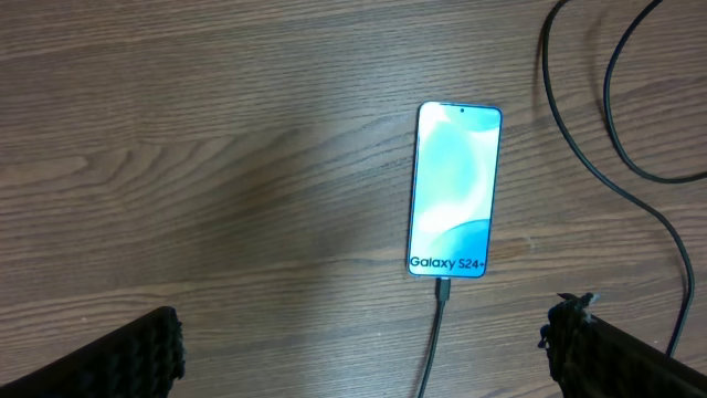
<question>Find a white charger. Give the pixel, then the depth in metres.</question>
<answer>white charger not found</answer>
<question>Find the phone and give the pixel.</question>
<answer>(455, 188)</answer>
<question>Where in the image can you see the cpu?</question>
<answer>can't see any cpu</answer>
